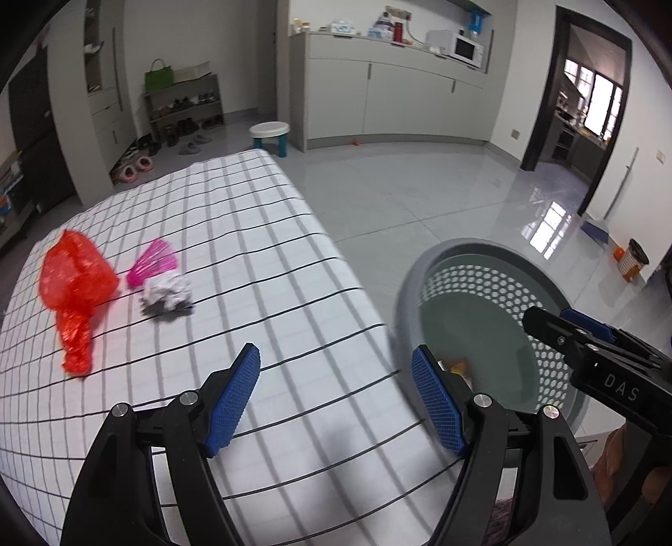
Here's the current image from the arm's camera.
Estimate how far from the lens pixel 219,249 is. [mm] 288 mm.
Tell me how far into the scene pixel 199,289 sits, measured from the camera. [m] 0.248 m.
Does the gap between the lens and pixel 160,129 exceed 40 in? Yes.
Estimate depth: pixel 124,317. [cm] 21.5 cm.
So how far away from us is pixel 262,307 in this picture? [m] 0.239 m.
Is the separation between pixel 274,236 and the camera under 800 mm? Yes.
